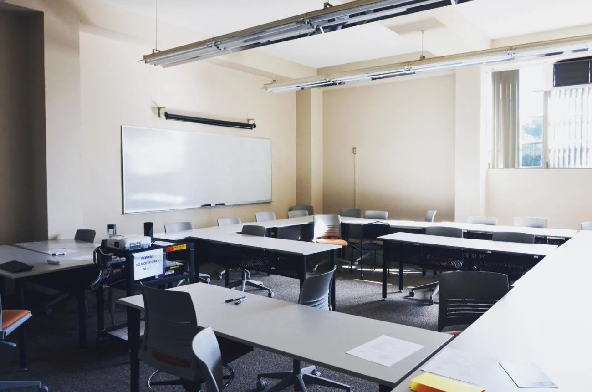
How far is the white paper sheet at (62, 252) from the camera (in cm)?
439.5
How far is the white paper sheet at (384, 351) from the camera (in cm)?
205.9
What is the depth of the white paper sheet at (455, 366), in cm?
179.3
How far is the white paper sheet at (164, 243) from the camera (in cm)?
421.7
